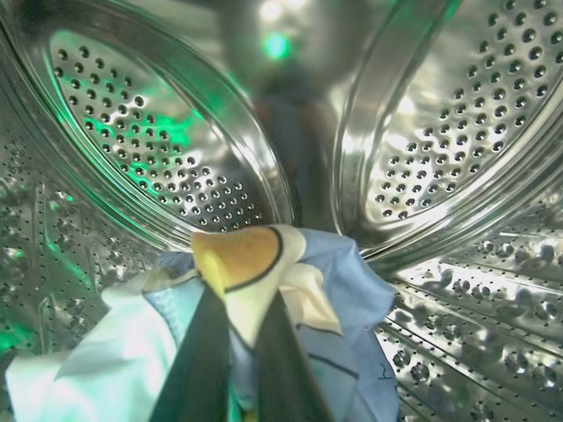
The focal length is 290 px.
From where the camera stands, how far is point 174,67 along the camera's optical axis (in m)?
0.25

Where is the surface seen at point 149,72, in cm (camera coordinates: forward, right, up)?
(25.8, -12.5, 13.2)

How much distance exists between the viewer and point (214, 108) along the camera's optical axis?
271mm

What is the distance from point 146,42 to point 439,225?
334 millimetres

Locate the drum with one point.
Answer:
[156, 146]

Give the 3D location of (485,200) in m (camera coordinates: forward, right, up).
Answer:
(0.294, 0.195, 0.010)

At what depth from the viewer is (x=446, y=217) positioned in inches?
12.20

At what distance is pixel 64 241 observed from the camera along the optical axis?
0.26m

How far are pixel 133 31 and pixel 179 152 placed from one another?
119mm

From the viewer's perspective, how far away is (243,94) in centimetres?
25.7

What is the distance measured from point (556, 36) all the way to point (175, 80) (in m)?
0.31

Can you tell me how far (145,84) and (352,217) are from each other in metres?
0.25

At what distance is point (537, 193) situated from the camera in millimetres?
269

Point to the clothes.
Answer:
(338, 275)

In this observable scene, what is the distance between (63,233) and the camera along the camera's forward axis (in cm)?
25.8

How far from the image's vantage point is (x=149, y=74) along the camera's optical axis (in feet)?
0.85
